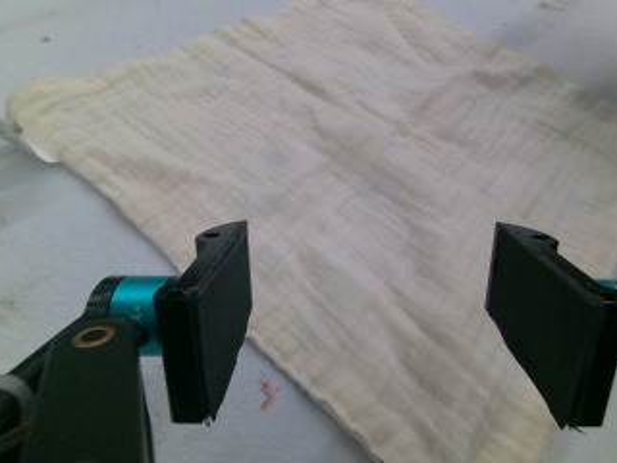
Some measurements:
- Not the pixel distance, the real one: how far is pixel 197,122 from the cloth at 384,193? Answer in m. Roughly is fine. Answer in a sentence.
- I'd say 0.11 meters.
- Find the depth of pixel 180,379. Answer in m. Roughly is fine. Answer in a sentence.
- I'd say 0.07 meters.
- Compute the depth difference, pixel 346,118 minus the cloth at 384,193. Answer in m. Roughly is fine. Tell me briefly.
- Roughly 0.04 meters farther from the camera.
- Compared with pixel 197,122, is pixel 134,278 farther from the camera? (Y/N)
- N.
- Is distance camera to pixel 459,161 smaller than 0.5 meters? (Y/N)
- Y.
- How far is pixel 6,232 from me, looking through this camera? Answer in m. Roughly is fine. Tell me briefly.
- 0.19 meters from the camera.
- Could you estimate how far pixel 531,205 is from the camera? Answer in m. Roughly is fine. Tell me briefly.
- Depth: 0.22 meters.
